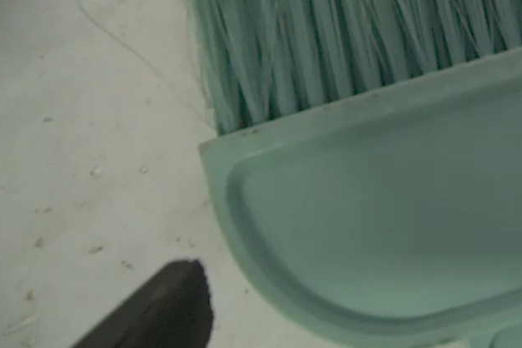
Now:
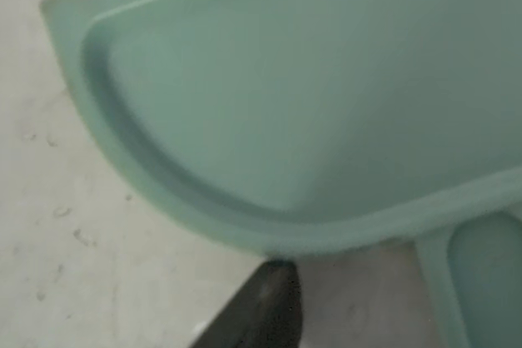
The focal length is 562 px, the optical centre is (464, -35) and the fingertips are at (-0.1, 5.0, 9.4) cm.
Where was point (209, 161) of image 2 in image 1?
[312, 270]
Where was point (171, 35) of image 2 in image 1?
[291, 174]
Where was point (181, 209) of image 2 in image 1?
[285, 304]
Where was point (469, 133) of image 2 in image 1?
[509, 255]
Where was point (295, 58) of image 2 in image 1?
[383, 192]
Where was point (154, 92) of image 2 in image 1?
[276, 217]
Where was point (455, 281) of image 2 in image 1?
out of view
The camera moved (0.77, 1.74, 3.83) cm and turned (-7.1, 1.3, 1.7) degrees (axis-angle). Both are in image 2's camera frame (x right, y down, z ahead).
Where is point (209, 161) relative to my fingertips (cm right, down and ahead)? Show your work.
In image 1: (312, 270)
Lens distortion: small
With the camera's turn undone = (312, 270) rotated by (7.1, -1.3, -1.7) degrees = (315, 191)
Disparity in x = 315 - 209 = 106 px
Pixels from centre = 315 - 464 = -149 px
Depth = (focal length × move right - pixels from centre × move ahead) / disparity = (562 × 0.77 - (-149) × 3.83) / 106 = (432.74 - (-570.67)) / 106 = 1003.41 / 106 = 9.5 cm
Right of the camera ≈ -4.3 cm
Down from the camera ≈ 3.1 cm
Offset = (right, down, depth) - fingertips = (-4.3, 3.1, 9.5) - (-0.1, 5.0, 9.4) = (-4.2, -1.9, 0.1) cm
Is that point where the fingertips would close? maybe
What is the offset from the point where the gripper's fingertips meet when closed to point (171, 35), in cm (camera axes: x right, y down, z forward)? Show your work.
In image 1: (291, 174)
Lens distortion: small
With the camera's turn undone = (291, 174) rotated by (7.1, -1.3, -1.7) degrees = (289, 104)
Disparity in x = 289 - 171 = 118 px
Pixels from centre = 289 - 464 = -175 px
Depth = (focal length × move right - pixels from centre × move ahead) / disparity = (562 × 0.77 - (-175) × 3.83) / 118 = (432.74 - (-670.25)) / 118 = 1102.99 / 118 = 9.3 cm
Right of the camera = (x - centre x) × depth / focal length = (171 - 464) × 9.3 / 562 = -4.8 cm
Down from the camera = (y - centre y) × depth / focal length = (35 - (-35)) × 9.3 / 562 = 1.2 cm
Offset = (right, down, depth) - fingertips = (-4.8, 1.2, 9.3) - (-0.1, 5.0, 9.4) = (-4.7, -3.8, -0.1) cm
Is that point where the fingertips would close? no
